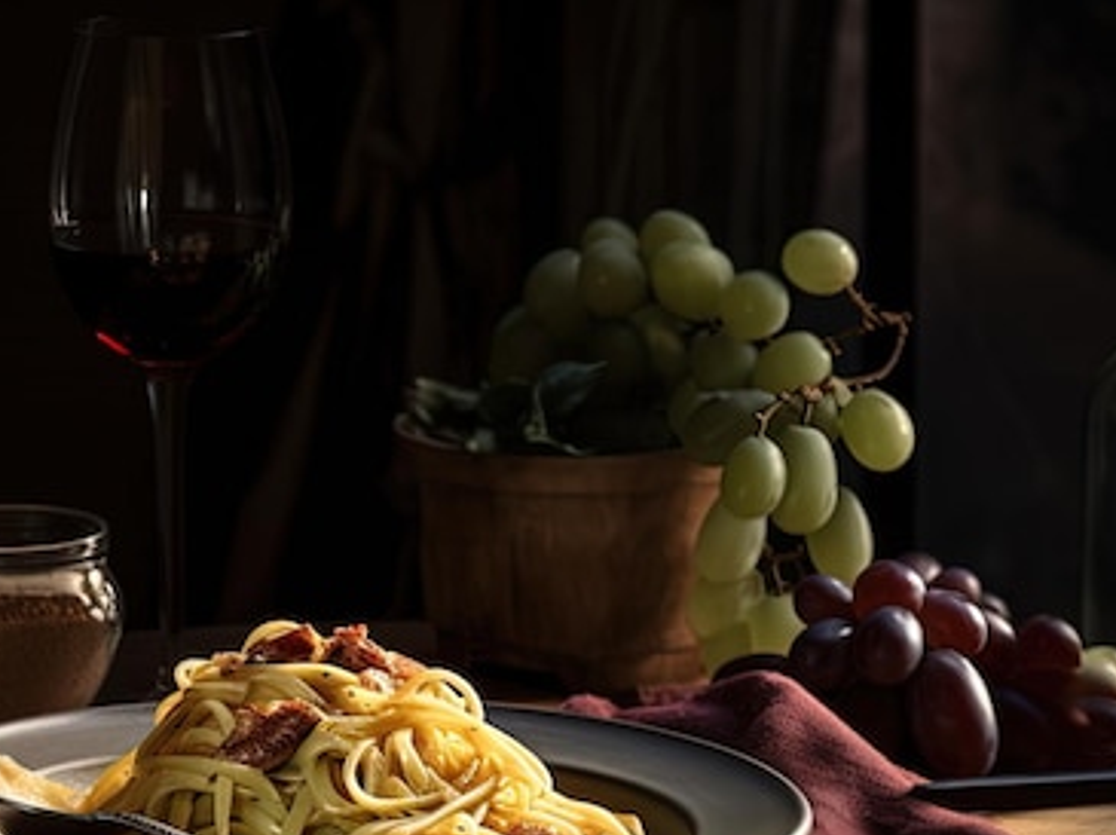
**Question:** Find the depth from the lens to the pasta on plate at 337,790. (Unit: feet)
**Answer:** around 4.3 ft

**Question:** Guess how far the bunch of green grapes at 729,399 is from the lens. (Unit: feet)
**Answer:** around 5.4 ft

